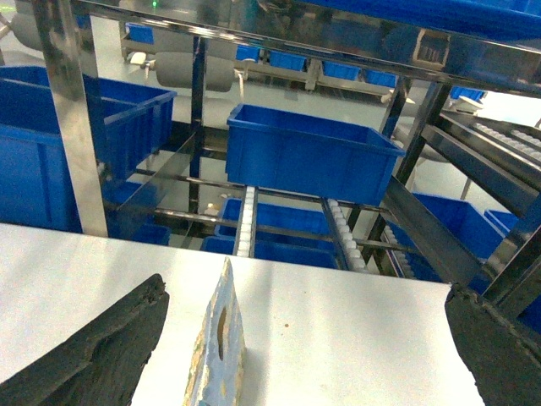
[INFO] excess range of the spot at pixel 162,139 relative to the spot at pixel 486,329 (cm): 99
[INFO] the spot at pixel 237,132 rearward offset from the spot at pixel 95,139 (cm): 44
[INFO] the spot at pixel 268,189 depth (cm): 102
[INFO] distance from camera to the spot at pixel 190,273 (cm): 48
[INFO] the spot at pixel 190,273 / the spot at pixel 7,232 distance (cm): 27
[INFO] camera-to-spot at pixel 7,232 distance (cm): 48
